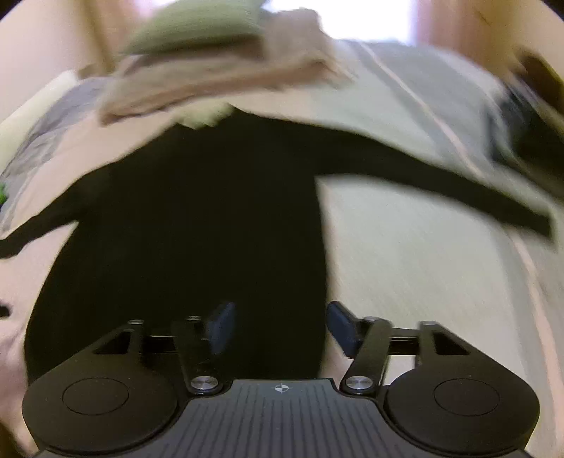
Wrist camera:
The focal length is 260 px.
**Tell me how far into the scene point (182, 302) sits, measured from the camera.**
265 millimeters

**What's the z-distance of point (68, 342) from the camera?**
243 millimeters

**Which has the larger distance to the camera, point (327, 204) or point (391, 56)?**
point (391, 56)

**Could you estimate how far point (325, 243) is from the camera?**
287 millimeters

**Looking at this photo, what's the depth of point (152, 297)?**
272 millimeters

